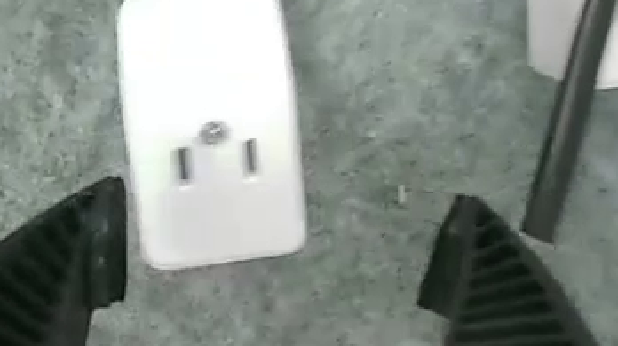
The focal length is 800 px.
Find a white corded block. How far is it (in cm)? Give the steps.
Pixel: (210, 119)
Endpoints: (122, 114), (295, 97)
Size in pixels = sqrt((295 - 122)^2 + (114 - 97)^2) = 174 px
True size ≈ 2.8 cm
Depth = focal length * true size / size in pixels = 800 * 2.8 / 174 = 12.9 cm
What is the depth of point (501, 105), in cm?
16.6
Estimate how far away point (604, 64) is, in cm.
14.1
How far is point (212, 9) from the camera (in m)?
0.129
